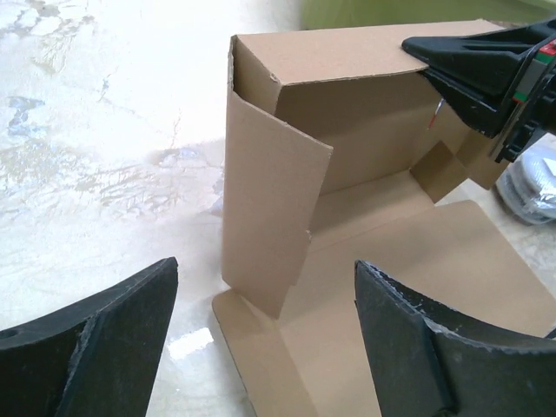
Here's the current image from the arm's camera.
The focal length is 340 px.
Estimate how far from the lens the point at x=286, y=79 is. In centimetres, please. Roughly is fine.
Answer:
18 centimetres.
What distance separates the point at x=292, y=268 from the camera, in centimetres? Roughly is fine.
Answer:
22 centimetres.
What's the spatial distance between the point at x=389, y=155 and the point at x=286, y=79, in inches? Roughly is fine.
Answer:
9 inches.
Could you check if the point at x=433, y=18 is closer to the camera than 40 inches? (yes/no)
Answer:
Yes.
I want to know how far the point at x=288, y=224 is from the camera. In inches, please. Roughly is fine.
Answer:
8 inches.
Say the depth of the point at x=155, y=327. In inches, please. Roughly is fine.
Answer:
5 inches.
